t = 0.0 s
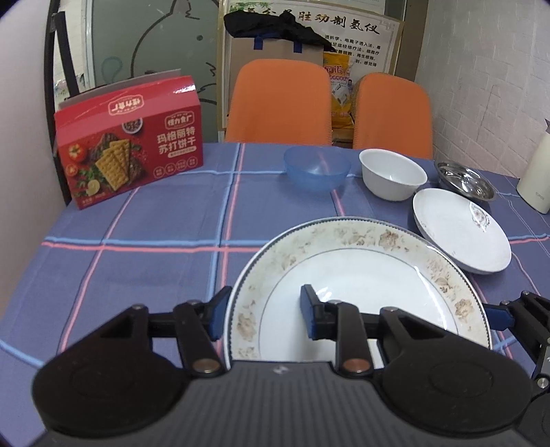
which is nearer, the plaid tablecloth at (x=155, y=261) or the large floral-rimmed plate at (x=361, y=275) large floral-rimmed plate
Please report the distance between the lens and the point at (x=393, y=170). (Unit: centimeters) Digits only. 40.6
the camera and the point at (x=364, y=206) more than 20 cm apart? Yes
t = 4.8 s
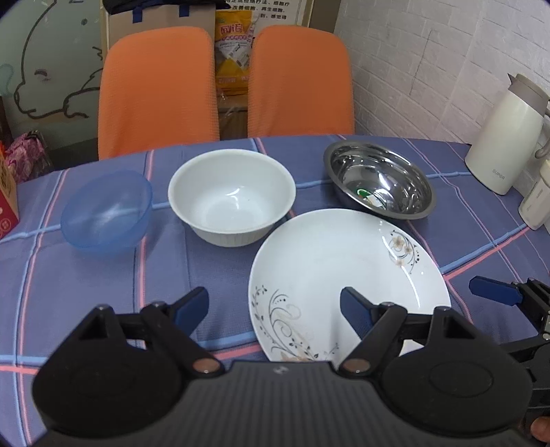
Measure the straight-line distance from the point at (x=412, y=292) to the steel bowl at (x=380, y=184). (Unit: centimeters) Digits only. 15.3
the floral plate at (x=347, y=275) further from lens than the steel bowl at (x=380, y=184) No
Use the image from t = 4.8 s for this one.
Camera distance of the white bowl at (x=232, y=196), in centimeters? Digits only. 26.8
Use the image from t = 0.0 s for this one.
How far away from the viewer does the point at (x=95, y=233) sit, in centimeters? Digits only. 26.7
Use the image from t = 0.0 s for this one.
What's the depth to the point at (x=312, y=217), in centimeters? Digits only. 32.4
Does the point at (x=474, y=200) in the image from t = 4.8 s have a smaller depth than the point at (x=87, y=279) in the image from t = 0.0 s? No
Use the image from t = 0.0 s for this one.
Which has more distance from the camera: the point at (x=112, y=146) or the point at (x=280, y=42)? point at (x=280, y=42)
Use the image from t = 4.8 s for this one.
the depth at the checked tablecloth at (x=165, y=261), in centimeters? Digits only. 21.2
